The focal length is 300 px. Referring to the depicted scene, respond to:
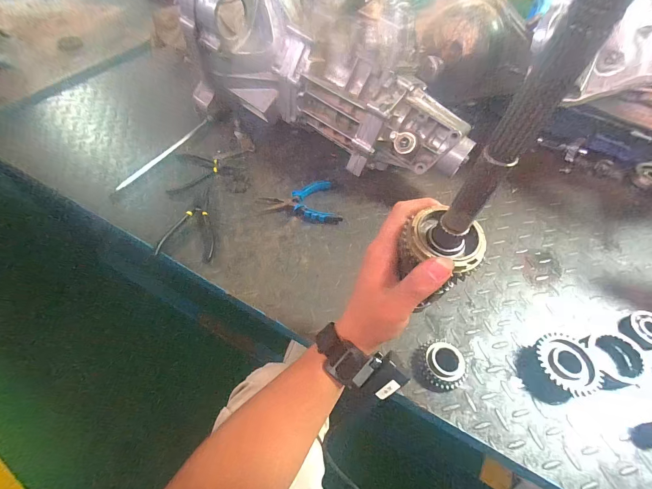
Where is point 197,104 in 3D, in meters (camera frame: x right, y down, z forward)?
(-0.268, -0.293, 0.631)

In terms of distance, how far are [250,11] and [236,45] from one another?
0.183 feet

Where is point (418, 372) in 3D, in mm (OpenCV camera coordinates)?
(125, 173, 408)

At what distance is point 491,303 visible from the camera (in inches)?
18.75

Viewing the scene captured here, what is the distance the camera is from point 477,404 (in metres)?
0.391

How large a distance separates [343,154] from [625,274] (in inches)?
21.36

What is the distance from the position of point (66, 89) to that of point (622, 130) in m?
1.239

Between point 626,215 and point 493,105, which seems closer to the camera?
point 626,215

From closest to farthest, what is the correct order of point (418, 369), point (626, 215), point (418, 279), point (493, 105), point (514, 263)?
point (418, 279) → point (418, 369) → point (514, 263) → point (626, 215) → point (493, 105)

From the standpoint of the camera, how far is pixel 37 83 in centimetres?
73.4

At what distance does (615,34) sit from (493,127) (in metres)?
0.232

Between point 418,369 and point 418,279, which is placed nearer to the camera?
point 418,279

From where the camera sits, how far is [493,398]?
0.395 m

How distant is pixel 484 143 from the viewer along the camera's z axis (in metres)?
0.708

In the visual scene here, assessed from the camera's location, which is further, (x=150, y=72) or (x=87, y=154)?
(x=150, y=72)

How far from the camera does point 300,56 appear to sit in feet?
1.690

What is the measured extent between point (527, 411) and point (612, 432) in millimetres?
99

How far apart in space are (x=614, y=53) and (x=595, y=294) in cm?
38.6

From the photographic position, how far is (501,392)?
0.400 meters

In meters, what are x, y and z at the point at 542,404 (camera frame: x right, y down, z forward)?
(0.280, 0.206, 0.390)

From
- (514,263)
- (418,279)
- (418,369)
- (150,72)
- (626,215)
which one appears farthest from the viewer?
(150,72)

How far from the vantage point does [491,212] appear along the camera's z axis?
1.904ft

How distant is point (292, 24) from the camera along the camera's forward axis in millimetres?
506
